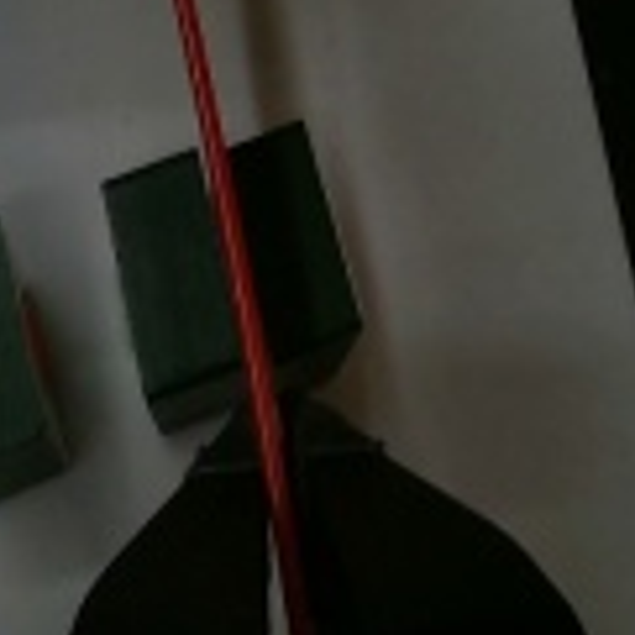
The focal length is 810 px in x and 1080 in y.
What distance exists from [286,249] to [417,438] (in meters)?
0.050

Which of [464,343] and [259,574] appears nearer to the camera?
[259,574]

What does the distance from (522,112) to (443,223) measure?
0.102 ft

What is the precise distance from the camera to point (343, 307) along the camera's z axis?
155 mm

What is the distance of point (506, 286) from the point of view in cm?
19.5

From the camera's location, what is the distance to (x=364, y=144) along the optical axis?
19.8 centimetres

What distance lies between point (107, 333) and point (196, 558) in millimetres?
99

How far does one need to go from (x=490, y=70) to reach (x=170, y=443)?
0.106 metres

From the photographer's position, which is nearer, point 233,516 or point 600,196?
point 233,516

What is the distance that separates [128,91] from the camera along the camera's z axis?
194mm

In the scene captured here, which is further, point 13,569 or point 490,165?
point 490,165

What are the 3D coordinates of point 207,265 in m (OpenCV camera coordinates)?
(-0.021, -0.007, 0.154)

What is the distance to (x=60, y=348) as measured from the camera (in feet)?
0.588

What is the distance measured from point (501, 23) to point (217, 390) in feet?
0.351

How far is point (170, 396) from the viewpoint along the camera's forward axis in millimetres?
150

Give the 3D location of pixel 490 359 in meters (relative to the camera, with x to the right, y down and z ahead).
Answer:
(0.040, 0.007, 0.191)

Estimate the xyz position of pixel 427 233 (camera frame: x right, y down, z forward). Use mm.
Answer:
(26, -15, 195)

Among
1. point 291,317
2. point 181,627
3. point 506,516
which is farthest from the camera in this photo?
point 506,516

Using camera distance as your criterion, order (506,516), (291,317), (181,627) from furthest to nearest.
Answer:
(506,516) → (291,317) → (181,627)

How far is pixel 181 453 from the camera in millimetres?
177

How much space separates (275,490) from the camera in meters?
0.111

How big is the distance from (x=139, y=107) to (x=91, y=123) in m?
0.012

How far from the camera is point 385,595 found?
84 millimetres
